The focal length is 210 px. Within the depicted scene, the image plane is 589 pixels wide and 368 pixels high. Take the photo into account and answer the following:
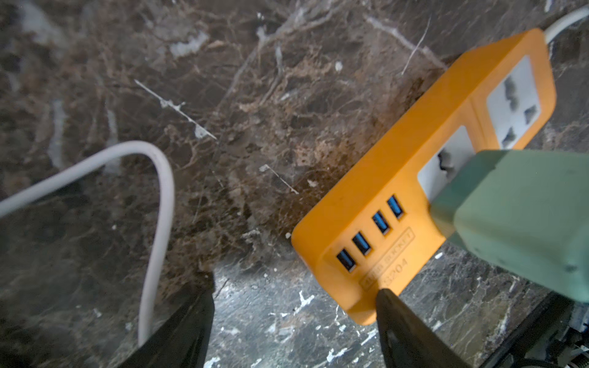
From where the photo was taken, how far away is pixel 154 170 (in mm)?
88

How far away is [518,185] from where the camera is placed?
0.077m

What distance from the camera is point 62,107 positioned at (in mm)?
75

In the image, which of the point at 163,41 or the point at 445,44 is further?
the point at 445,44

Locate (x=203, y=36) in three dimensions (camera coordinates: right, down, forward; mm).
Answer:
(-36, -57, 85)

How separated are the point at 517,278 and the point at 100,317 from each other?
315 mm

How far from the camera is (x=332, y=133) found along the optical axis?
10.9cm

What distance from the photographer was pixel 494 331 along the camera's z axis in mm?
195

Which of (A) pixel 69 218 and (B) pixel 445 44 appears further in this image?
(B) pixel 445 44

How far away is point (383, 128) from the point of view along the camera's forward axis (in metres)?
0.118

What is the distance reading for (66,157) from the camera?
0.256ft

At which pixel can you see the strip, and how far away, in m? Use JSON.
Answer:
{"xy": [398, 159], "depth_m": 0.095}

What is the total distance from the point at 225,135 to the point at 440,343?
4.16 inches

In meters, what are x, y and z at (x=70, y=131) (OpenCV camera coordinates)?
(-0.083, -0.019, 0.077)

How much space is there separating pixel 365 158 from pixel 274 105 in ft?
0.182

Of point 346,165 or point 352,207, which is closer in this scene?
point 352,207

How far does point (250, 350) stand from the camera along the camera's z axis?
11.6cm

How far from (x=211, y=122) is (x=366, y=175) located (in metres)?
0.076
